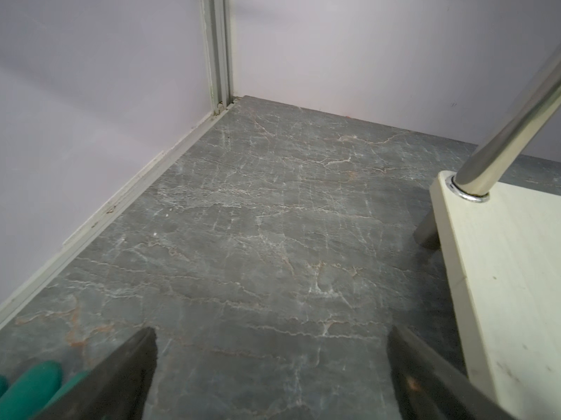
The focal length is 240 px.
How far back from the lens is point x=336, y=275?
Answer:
21.2 centimetres.
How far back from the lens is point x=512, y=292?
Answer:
14.1 centimetres.
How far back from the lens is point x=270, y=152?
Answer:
32.8 centimetres.
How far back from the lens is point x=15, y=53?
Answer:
17.6 centimetres.
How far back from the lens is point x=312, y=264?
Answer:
21.7 centimetres.
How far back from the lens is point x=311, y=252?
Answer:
22.5 centimetres.
